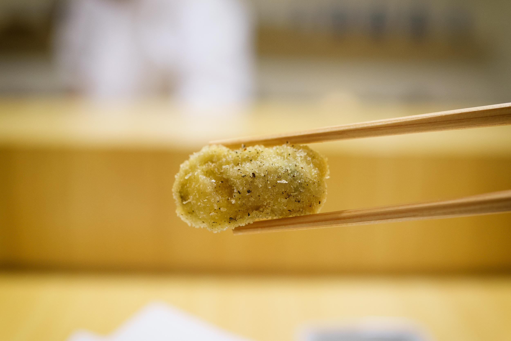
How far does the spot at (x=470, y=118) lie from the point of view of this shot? 16.5 centimetres.
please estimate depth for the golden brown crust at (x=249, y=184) 18.3 centimetres.
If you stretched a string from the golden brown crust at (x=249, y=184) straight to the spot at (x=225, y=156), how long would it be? 1.2 centimetres.
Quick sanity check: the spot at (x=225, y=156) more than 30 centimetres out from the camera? No.
